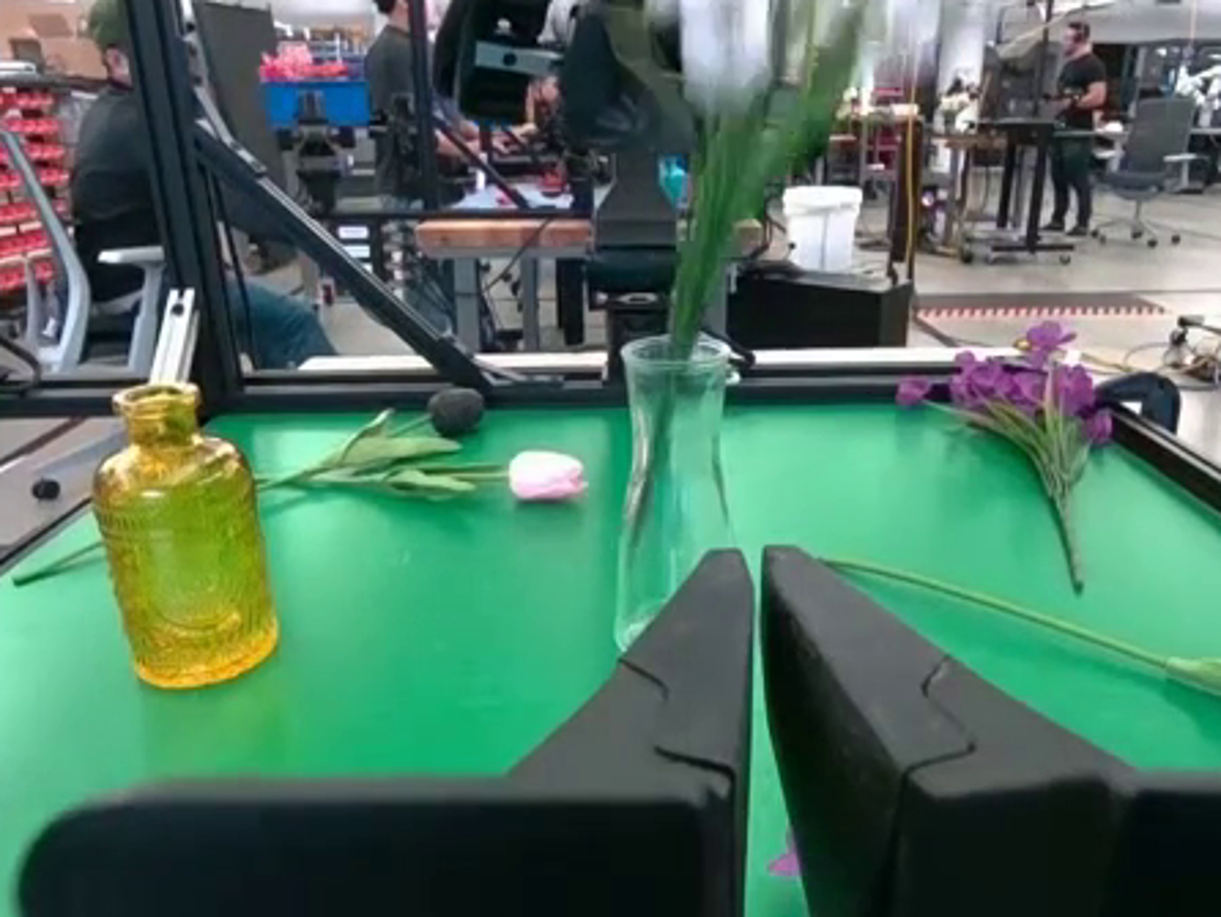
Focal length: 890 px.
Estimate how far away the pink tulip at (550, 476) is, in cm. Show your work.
Physical span ≈ 4.8 cm
Edge pixels: (510, 476), (584, 476)
Apparent span = 584 - 510 = 74 px
Depth = focal length × physical span / apparent span = 890 × 4.8 / 74 = 57.7 cm
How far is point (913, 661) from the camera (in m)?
0.073
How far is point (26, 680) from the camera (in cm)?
40.9
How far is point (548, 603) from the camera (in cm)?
46.4
